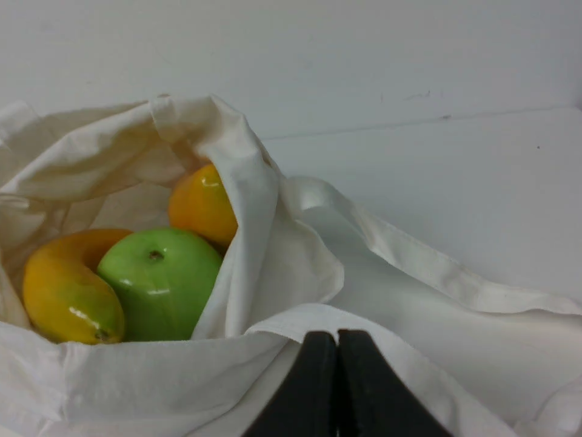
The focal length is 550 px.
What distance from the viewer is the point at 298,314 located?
11.04 inches

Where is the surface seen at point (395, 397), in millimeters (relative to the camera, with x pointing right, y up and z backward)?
(16, -28, -85)

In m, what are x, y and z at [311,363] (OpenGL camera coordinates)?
(0.004, -0.026, -0.097)

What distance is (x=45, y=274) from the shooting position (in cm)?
28.1

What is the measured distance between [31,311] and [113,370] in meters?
0.060

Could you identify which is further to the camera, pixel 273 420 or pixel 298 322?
pixel 298 322

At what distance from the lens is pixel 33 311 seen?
0.271 meters

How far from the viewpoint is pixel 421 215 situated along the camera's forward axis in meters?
0.422

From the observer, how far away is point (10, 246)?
13.00 inches

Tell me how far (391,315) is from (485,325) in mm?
58

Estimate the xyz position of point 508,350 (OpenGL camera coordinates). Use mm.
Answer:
(127, -77, -316)

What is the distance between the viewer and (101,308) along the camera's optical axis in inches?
10.36

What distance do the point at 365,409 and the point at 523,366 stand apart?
10.26 inches

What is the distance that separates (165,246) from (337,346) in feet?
0.729

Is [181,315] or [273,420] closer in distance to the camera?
[273,420]

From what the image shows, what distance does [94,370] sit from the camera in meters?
0.240

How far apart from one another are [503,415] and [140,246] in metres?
0.217

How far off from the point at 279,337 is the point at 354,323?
0.140ft

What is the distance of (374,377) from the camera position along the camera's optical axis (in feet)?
0.300

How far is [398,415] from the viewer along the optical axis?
8.0 centimetres
